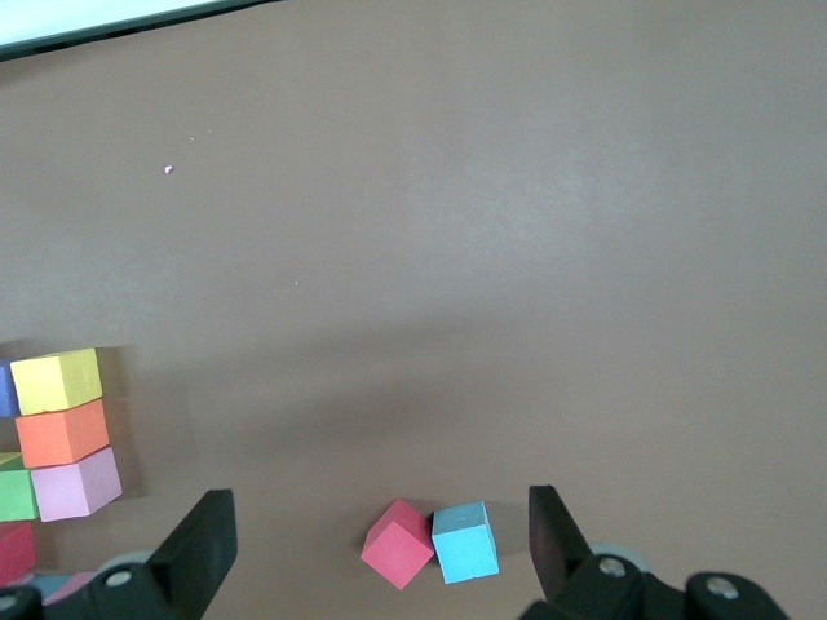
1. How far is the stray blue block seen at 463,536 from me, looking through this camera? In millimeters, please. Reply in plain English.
Close to 550 millimeters.
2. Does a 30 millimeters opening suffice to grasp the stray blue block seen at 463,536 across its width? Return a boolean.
False
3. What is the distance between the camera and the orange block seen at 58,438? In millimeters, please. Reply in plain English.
Estimated at 566 millimeters.
